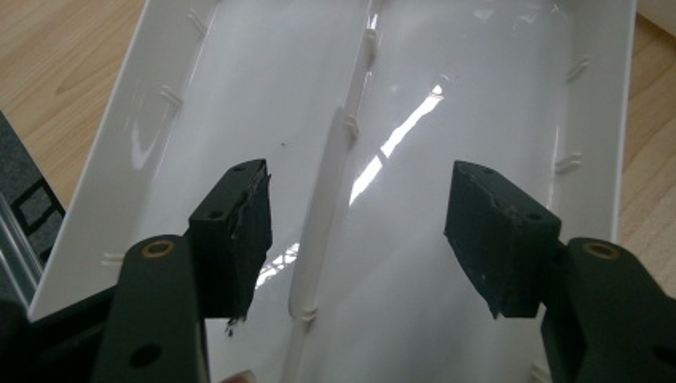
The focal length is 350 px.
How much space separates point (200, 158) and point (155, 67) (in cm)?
4.1

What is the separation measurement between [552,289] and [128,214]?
14.9 cm

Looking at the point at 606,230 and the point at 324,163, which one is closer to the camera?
the point at 606,230

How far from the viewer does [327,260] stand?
13.6cm

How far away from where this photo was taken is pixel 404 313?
0.420 feet

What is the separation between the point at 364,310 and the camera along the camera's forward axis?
0.130 m

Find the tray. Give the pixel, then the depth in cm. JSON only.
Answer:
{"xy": [510, 102], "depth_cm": 14.0}

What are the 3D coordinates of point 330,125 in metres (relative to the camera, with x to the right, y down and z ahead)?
(-0.003, -0.028, 0.148)

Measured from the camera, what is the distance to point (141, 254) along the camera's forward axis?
0.069 meters

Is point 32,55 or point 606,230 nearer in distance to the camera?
point 606,230

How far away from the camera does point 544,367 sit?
0.116 meters

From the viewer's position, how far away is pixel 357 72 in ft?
0.496

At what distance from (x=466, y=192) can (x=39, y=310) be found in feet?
0.458

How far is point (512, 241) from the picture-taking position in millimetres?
73

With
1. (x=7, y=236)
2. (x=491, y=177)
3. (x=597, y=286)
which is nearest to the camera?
(x=597, y=286)

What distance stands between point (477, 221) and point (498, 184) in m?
0.011

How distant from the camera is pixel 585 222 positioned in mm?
120

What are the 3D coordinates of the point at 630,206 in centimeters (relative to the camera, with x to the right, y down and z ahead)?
(10.7, 0.5, 12.5)
